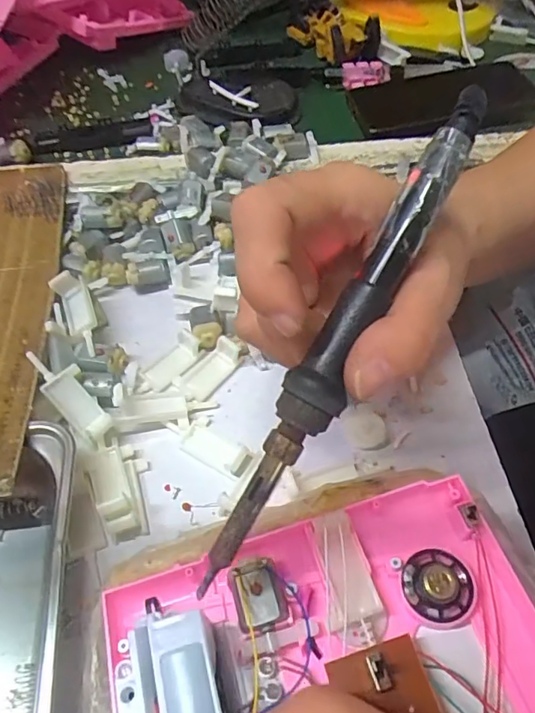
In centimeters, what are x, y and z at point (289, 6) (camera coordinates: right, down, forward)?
(2.7, -42.0, 63.3)

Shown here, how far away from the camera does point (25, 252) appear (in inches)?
14.18

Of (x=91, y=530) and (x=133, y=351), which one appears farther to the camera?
(x=133, y=351)

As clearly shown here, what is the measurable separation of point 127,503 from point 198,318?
128 mm

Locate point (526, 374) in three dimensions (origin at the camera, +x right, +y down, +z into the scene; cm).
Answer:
(43.9, 3.1, 87.6)

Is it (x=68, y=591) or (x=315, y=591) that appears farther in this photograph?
(x=68, y=591)

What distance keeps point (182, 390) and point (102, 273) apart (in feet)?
0.36

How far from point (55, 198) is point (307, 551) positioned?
31.7 cm

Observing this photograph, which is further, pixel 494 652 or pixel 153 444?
pixel 153 444

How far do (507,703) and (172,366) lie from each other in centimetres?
23.6

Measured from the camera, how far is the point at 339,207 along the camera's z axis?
170 millimetres

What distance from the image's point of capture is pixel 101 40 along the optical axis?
0.55 metres

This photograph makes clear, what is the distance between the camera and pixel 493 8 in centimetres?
60.6

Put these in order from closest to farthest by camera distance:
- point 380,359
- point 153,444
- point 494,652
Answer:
point 380,359 → point 494,652 → point 153,444

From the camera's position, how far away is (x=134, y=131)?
47.9 cm

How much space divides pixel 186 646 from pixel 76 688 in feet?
0.30

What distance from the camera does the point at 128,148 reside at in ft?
1.51

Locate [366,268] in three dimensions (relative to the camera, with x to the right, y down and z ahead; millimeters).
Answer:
(35, -31, 181)

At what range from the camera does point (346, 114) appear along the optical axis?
537 mm

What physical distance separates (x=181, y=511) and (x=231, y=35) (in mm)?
512

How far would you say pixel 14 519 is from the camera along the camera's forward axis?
0.27 metres

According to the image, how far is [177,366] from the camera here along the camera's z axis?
0.33 metres

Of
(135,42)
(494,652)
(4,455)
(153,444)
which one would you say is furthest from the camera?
(135,42)
